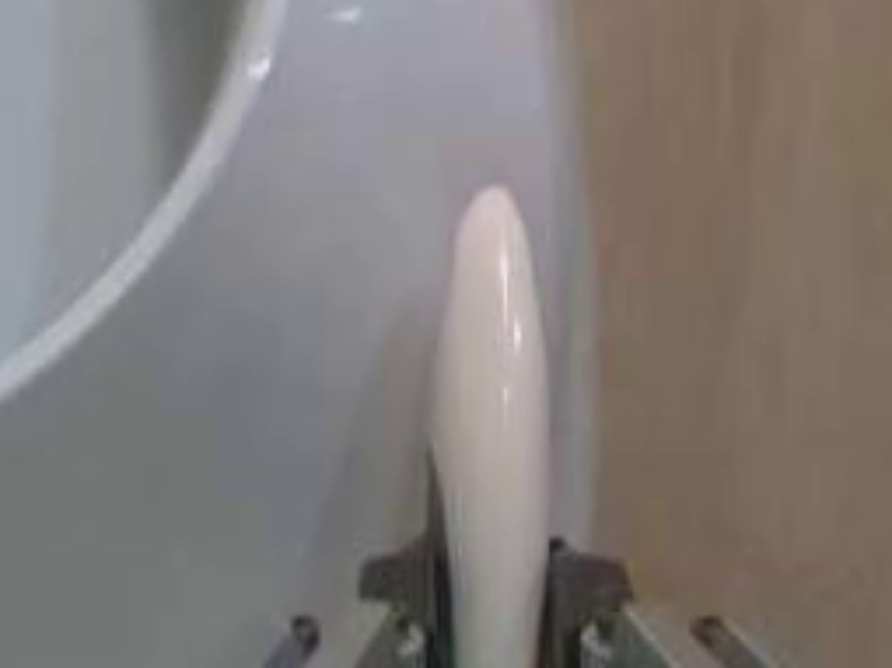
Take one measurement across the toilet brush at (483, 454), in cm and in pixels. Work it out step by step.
Real size ≈ 1.9 cm
Edge pixels: (433, 457), (548, 452)
Apparent size = √((548 − 433)² + (457 − 452)²) = 115 px
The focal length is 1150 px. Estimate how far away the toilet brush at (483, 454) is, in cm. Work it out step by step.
Distance = focal length × real size / apparent size = 1150 × 1.9 / 115 = 19.0 cm
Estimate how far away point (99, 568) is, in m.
0.188
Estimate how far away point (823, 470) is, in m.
0.508
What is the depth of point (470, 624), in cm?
17.7
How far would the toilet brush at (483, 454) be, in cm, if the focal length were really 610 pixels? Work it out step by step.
Distance = focal length × real size / apparent size = 610 × 1.9 / 115 = 10.1 cm
